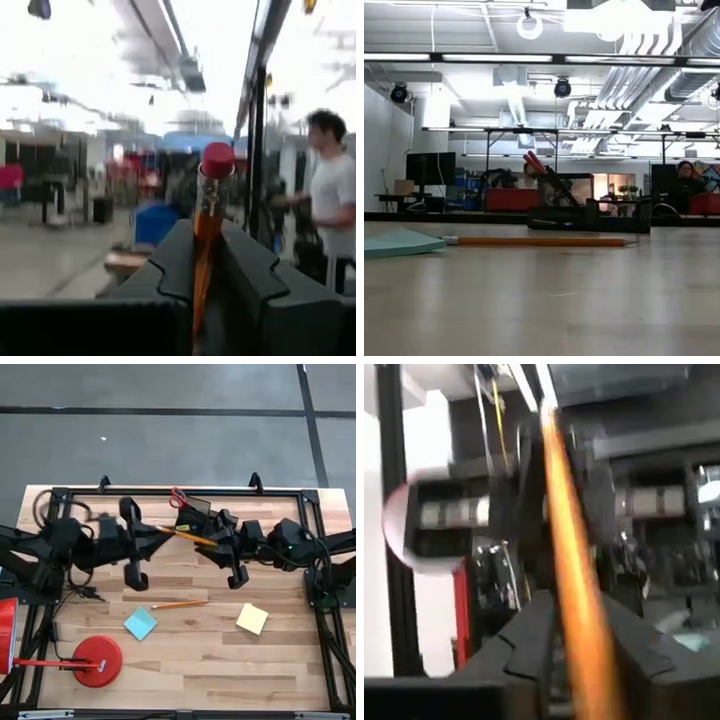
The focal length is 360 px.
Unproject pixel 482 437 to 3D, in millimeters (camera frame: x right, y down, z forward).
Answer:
(-579, -1011, 3409)

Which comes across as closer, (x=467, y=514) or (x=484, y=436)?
(x=467, y=514)

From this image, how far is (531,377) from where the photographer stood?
1966 mm

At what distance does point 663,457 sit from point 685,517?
3.295m

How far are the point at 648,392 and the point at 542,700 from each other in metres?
3.551

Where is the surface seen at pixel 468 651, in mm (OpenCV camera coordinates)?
(-113, 168, 544)

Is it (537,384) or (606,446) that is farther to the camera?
(606,446)

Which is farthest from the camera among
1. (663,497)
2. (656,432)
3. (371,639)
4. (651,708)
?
(656,432)

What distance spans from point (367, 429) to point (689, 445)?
2953 millimetres

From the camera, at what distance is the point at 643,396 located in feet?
10.737

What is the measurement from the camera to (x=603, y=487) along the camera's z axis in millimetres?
194

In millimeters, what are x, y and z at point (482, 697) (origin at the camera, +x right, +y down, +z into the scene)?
(-6, 15, 34)

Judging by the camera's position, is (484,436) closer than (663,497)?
No

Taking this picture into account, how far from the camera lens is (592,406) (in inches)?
130.12

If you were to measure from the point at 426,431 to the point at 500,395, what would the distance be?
77.8 centimetres

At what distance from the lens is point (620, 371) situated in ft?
9.468

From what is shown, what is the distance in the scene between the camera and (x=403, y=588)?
1.943 ft

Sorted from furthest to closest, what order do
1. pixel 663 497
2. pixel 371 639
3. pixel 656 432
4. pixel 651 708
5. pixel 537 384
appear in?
pixel 656 432 → pixel 371 639 → pixel 537 384 → pixel 663 497 → pixel 651 708

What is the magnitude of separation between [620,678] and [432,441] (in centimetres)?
359.3

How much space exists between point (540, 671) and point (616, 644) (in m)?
0.022

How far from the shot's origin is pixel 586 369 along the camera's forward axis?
2.818 metres

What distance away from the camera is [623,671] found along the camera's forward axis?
73 millimetres

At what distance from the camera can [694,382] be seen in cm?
322.1
